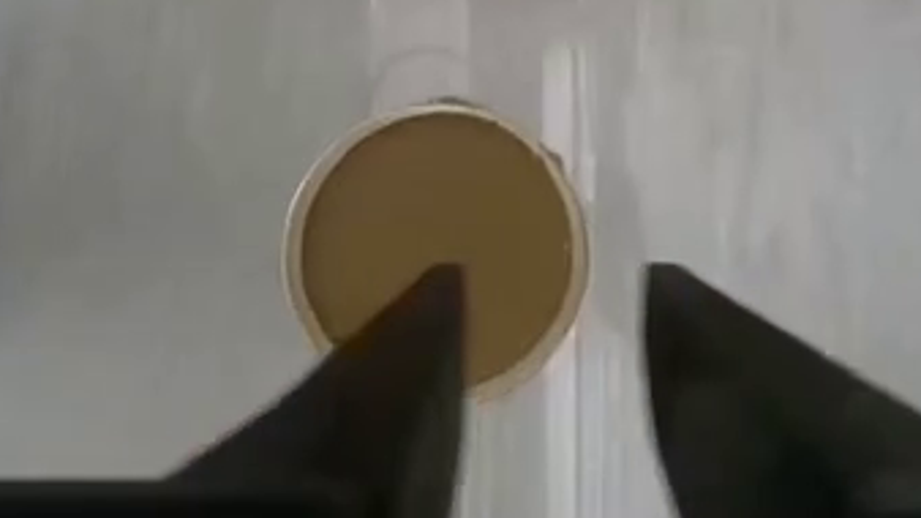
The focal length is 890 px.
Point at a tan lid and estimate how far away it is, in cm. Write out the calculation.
Position in the image: (437, 189)
Edges: (298, 195), (584, 285)
Apparent size = sqrt((584 - 298)**2 + (285 - 195)**2) = 300 px
Actual size ~ 5.6 cm
Distance = focal length * actual size / apparent size = 890 * 5.6 / 300 = 16.6 cm
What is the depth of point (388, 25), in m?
0.279
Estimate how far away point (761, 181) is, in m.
0.286
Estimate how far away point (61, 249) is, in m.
0.272
